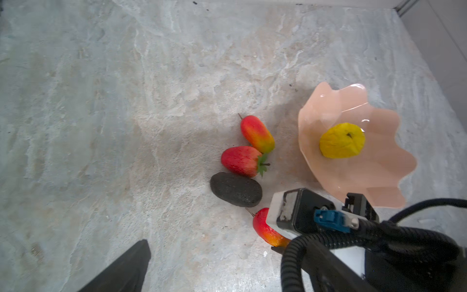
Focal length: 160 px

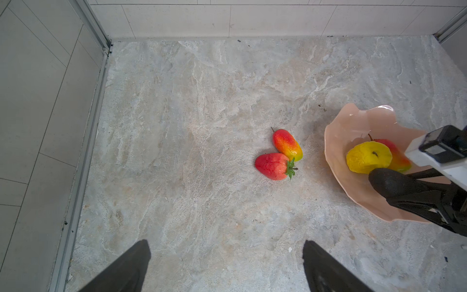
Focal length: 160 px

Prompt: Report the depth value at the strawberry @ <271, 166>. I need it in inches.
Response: Relative to the camera, the strawberry @ <271, 166> sits at a depth of 13.7 inches.

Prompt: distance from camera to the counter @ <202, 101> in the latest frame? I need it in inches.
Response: The range from the camera to the counter @ <202, 101> in the latest frame is 16.7 inches.

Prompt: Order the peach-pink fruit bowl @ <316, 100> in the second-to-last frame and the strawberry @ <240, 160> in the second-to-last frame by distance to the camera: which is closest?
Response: Looking at the peach-pink fruit bowl @ <316, 100> in the second-to-last frame and the strawberry @ <240, 160> in the second-to-last frame, what sits nearer the lens is the strawberry.

